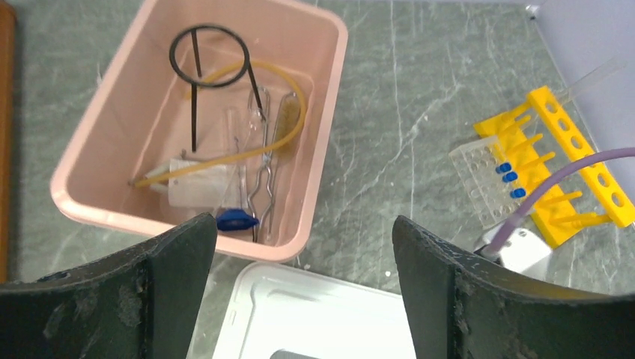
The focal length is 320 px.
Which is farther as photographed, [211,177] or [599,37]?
[599,37]

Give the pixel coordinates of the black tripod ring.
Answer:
(210, 56)

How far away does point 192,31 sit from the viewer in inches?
13.76

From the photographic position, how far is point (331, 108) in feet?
1.092

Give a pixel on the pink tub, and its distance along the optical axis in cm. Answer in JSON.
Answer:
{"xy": [315, 149], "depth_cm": 31.3}

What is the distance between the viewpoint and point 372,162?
488 millimetres

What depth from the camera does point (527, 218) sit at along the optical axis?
0.520m

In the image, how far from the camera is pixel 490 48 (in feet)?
2.061

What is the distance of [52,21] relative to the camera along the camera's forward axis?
0.449 meters

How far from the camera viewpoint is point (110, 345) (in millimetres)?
73

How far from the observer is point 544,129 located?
1.937 ft

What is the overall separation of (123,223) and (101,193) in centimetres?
8.0

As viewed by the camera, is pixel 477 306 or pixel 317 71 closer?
pixel 477 306

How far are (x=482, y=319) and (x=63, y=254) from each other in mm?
440

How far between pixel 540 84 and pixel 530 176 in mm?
224

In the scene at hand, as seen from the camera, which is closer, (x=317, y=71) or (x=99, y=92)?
(x=99, y=92)

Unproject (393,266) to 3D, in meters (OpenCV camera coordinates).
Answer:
(0.105, 0.117, 0.443)

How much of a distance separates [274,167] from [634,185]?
67.2cm

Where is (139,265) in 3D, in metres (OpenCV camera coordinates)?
(-0.047, 0.023, 0.086)
